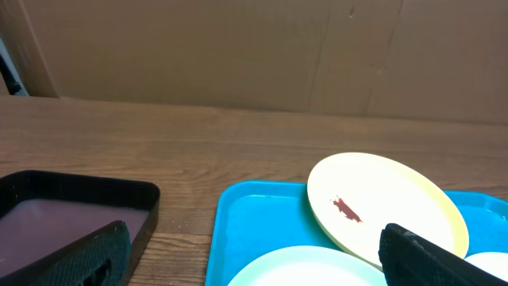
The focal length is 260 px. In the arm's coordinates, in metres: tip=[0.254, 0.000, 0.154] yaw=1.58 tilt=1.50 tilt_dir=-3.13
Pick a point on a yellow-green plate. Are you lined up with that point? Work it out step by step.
Yellow-green plate: pixel (397, 199)
Where the gripper would land if it went straight down: below the picture
Gap right in the picture ~ 0.210 m
Gap up in the picture ~ 0.204 m
Picture right, in the arm's axes = (cos(yaw), sin(yaw)) = (cos(1.58), sin(1.58)) = (-0.009, 1.000)
Picture up, in the arm's axes = (-sin(yaw), cos(yaw)) = (-1.000, -0.009)
Move = gap right * picture right + gap up * picture up = 0.210 * (-0.009, 1.000) + 0.204 * (-1.000, -0.009) = (-0.206, 0.208) m
New position = tip + move = (0.254, 0.000) + (-0.206, 0.208) = (0.048, 0.208) m
Length of the move = sqrt((-0.206)**2 + 0.208**2) = 0.293 m
Lined up (within 0.02 m)? 0.293 >= 0.02, so no
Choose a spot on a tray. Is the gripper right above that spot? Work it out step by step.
Tray: pixel (254, 226)
Where the gripper would land if it went straight down: below the picture
Gap right in the picture ~ 0.013 m
Gap up in the picture ~ 0.152 m
Picture right, in the arm's axes = (cos(yaw), sin(yaw)) = (cos(1.58), sin(1.58)) = (-0.009, 1.000)
Picture up, in the arm's axes = (-sin(yaw), cos(yaw)) = (-1.000, -0.009)
Move = gap right * picture right + gap up * picture up = 0.013 * (-0.009, 1.000) + 0.152 * (-1.000, -0.009) = (-0.152, 0.012) m
New position = tip + move = (0.254, 0.000) + (-0.152, 0.012) = (0.102, 0.012) m
Length of the move = sqrt((-0.152)**2 + 0.012**2) = 0.152 m
Lined up (within 0.02 m)? 0.152 >= 0.02, so no
